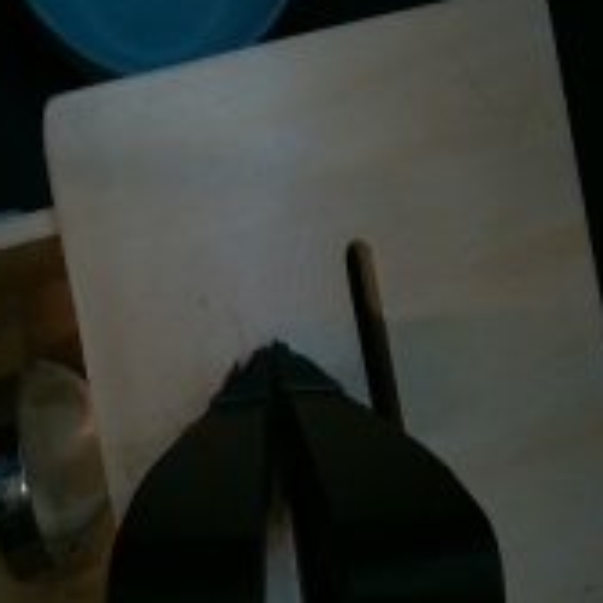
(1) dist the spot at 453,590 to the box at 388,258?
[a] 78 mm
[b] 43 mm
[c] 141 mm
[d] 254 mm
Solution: [a] 78 mm
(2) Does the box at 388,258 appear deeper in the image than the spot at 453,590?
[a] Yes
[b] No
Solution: [a] Yes
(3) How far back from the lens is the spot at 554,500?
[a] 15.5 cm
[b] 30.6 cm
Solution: [a] 15.5 cm
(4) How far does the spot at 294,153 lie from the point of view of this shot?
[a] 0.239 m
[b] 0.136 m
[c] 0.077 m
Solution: [b] 0.136 m
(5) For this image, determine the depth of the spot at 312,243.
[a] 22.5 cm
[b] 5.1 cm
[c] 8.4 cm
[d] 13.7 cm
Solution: [d] 13.7 cm
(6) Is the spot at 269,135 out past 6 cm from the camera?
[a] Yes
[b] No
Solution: [a] Yes
